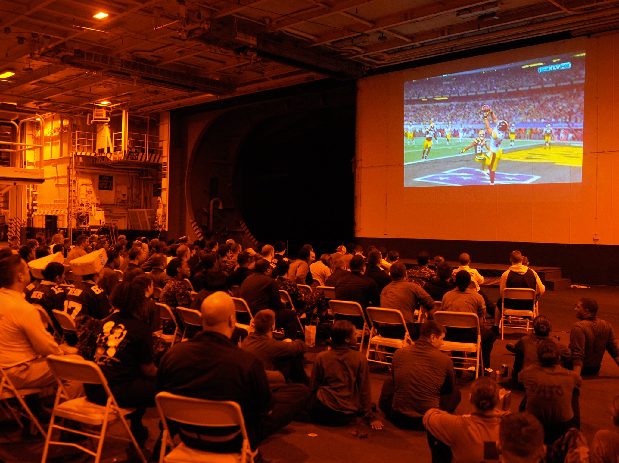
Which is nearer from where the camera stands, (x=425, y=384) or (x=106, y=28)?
(x=425, y=384)

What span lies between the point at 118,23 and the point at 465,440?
12.7 metres

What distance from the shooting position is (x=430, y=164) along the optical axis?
13.6 m

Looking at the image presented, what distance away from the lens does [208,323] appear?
2.68 m

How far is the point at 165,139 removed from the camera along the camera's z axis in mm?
20734

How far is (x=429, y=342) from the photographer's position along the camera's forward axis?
3.74 m

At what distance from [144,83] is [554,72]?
37.9 feet

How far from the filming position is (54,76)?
16.7 m

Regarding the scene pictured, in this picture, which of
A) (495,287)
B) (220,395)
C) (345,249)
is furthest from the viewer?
(495,287)

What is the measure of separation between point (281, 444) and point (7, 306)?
2012mm

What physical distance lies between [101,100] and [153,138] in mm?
2518

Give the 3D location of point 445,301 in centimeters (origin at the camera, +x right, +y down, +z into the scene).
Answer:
(136, 70, 541)

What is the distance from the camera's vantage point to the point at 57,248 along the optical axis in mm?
8469

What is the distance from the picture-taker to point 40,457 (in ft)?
11.1

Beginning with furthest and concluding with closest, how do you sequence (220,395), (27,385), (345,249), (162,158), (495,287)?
1. (162,158)
2. (495,287)
3. (345,249)
4. (27,385)
5. (220,395)

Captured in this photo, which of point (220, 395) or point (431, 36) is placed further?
point (431, 36)

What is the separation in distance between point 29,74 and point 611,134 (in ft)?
52.6

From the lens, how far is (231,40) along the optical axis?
11805 mm

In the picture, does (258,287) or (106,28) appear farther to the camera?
(106,28)

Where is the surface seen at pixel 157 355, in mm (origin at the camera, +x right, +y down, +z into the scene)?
(-1118, 912, 3977)

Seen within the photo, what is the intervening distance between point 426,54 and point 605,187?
5.42m

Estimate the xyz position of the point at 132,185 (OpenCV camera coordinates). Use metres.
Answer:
(-7.15, -1.87, 21.83)

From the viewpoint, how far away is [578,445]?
220 centimetres
